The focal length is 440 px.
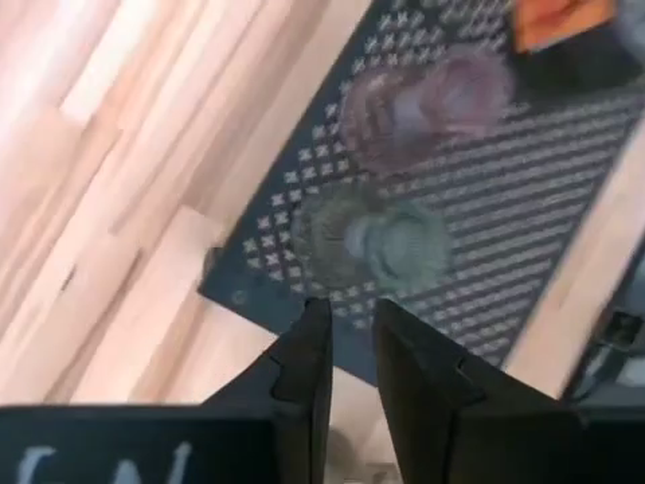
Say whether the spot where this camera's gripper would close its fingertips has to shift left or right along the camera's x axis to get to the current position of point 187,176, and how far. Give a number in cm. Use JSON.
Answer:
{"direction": "left", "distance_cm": 12.5}

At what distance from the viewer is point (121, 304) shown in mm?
368

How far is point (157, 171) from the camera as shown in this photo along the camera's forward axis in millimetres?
367

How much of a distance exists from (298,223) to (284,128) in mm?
157

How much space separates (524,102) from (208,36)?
259mm

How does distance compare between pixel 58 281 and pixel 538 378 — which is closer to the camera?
pixel 58 281

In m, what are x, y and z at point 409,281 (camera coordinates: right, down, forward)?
(0.057, 0.026, 0.290)

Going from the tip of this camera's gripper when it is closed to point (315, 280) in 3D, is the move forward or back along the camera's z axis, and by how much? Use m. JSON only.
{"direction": "forward", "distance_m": 0.163}

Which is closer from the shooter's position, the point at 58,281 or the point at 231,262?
the point at 231,262

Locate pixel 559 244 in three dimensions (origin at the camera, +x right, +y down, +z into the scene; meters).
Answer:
(0.173, 0.002, 0.318)

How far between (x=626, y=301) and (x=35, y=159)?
2.068 ft

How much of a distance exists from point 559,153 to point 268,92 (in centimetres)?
24.1

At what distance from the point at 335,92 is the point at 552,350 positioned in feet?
1.330

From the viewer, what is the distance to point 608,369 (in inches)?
19.18

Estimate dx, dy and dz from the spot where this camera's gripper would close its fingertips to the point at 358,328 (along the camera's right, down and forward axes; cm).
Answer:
(1.5, 3.6, 17.3)

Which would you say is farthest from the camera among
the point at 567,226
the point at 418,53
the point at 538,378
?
the point at 538,378

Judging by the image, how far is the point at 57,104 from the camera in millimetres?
343

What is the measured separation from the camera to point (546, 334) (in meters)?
0.491

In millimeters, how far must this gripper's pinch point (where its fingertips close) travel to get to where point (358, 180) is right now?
176

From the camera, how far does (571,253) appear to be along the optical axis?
0.491 meters

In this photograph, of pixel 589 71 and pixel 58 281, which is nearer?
pixel 589 71

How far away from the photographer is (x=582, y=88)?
0.262 meters

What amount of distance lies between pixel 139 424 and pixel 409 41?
11.31 inches

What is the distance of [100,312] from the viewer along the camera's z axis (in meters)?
0.364

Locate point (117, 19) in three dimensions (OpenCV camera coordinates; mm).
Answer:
(-167, -181, 350)

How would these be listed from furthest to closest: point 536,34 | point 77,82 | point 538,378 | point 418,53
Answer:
point 538,378 > point 77,82 > point 418,53 > point 536,34

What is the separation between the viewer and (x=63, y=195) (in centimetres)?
35.0
